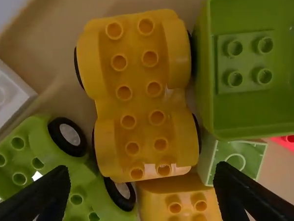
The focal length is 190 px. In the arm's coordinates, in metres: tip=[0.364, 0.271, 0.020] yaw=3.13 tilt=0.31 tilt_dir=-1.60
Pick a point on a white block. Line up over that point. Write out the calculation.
White block: pixel (2, 95)
Spot straight below the gripper: (142, 162)
Offset right in the picture ≈ -0.085 m
Offset up in the picture ≈ 0.037 m
Picture right, in the arm's axes = (cos(yaw), sin(yaw)) = (cos(3.13), sin(3.13)) = (-1.000, 0.012)
Picture up, in the arm's axes = (-sin(yaw), cos(yaw)) = (-0.012, -1.000)
Move = offset right · picture right + offset up · picture up = -0.085 · (-1.000, 0.012) + 0.037 · (-0.012, -1.000) = (0.085, -0.038) m
Goal = tip + move = (0.364, 0.271) + (0.085, -0.038) = (0.449, 0.233) m
Length of the move = √(0.085² + (-0.038)²) = 0.093 m
Lined up already (within 0.02 m)? 0.093 ≥ 0.02, so no
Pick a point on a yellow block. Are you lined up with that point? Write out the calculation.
Yellow block: pixel (181, 201)
Spot straight below the gripper: (142, 162)
Offset right in the picture ≈ 0.025 m
Offset up in the picture ≈ -0.033 m
Picture right, in the arm's axes = (cos(yaw), sin(yaw)) = (cos(3.13), sin(3.13)) = (-1.000, 0.012)
Picture up, in the arm's axes = (-sin(yaw), cos(yaw)) = (-0.012, -1.000)
Move = offset right · picture right + offset up · picture up = 0.025 · (-1.000, 0.012) + (-0.033) · (-0.012, -1.000) = (-0.025, 0.033) m
Goal = tip + move = (0.364, 0.271) + (-0.025, 0.033) = (0.339, 0.304) m
Length of the move = √((-0.025)² + 0.033²) = 0.041 m
Lined up (within 0.02 m)? 0.041 ≥ 0.02, so no
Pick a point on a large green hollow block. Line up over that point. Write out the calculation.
Large green hollow block: pixel (247, 108)
Spot straight below the gripper: (142, 162)
Offset right in the picture ≈ 0.057 m
Offset up in the picture ≈ 0.031 m
Picture right, in the arm's axes = (cos(yaw), sin(yaw)) = (cos(3.13), sin(3.13)) = (-1.000, 0.012)
Picture up, in the arm's axes = (-sin(yaw), cos(yaw)) = (-0.012, -1.000)
Move = offset right · picture right + offset up · picture up = 0.057 · (-1.000, 0.012) + 0.031 · (-0.012, -1.000) = (-0.057, -0.030) m
Goal = tip + move = (0.364, 0.271) + (-0.057, -0.030) = (0.307, 0.241) m
Length of the move = √((-0.057)² + (-0.030)²) = 0.064 m
Lined up already (within 0.02 m)? 0.064 ≥ 0.02, so no
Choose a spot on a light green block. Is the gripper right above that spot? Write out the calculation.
Light green block: pixel (233, 159)
Spot straight below the gripper: (142, 162)
Offset right in the picture ≈ 0.057 m
Offset up in the picture ≈ -0.003 m
Picture right, in the arm's axes = (cos(yaw), sin(yaw)) = (cos(3.13), sin(3.13)) = (-1.000, 0.012)
Picture up, in the arm's axes = (-sin(yaw), cos(yaw)) = (-0.012, -1.000)
Move = offset right · picture right + offset up · picture up = 0.057 · (-1.000, 0.012) + (-0.003) · (-0.012, -1.000) = (-0.057, 0.004) m
Goal = tip + move = (0.364, 0.271) + (-0.057, 0.004) = (0.307, 0.275) m
Length of the move = √((-0.057)² + 0.004²) = 0.057 m
Lined up (within 0.02 m)? 0.057 ≥ 0.02, so no
